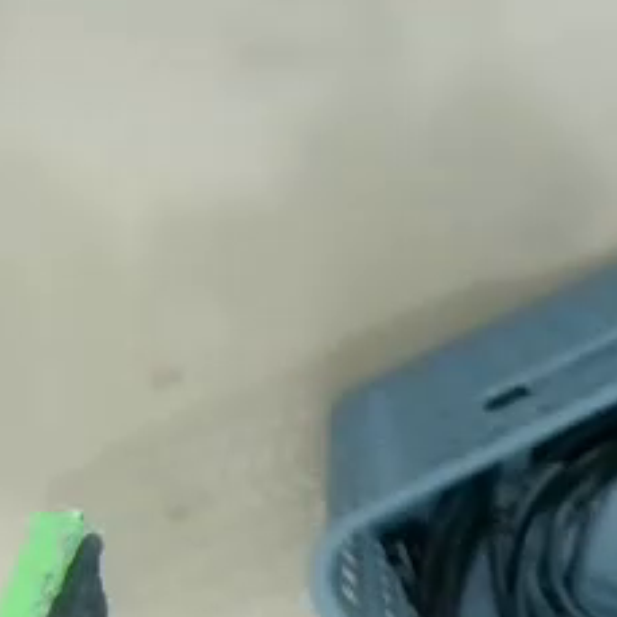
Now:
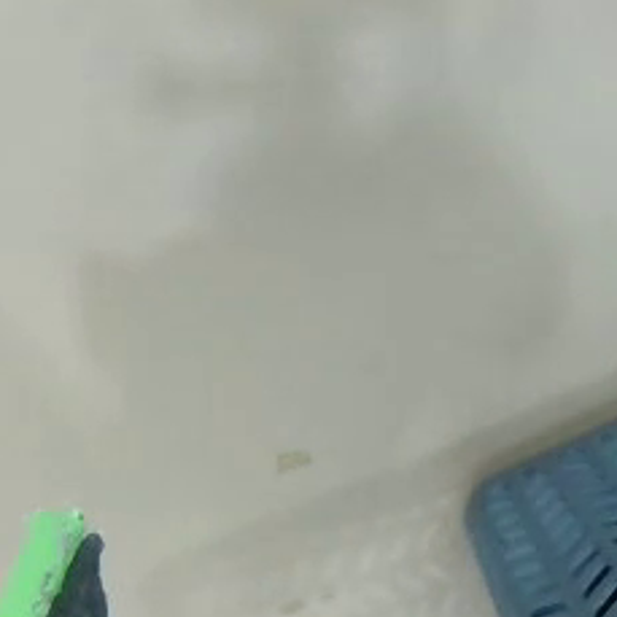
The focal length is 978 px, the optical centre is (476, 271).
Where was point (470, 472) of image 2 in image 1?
[327, 385]
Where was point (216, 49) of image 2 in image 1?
[79, 24]
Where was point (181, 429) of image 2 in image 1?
[69, 353]
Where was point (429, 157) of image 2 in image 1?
[265, 104]
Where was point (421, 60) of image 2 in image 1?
[253, 19]
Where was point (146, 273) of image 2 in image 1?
[32, 218]
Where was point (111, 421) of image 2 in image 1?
[11, 348]
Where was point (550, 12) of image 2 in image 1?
out of view
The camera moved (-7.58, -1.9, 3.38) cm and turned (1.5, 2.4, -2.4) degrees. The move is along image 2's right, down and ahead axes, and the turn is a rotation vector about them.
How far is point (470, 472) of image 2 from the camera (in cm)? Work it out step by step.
Same point in image 1: (327, 385)
Lens distortion: small
Corrected for the turn = (327, 385) rotated by (-1.5, -2.4, 2.4) degrees = (279, 405)
Shift in x = 279 - 470 = -191 px
Pixels from centre = 279 - 476 = -197 px
Depth = (focal length * move right - pixels from centre * move ahead) / shift = (978 * (-7.58) - (-197) * 3.38) / (-191) = (-7413.24 - (-665.86)) / (-191) = -6747.38 / (-191) = 35.3 cm
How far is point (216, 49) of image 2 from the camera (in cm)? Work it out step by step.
Same point in image 1: (79, 24)
Lens distortion: too large to triangulate
Depth by eye: about 30.2 cm
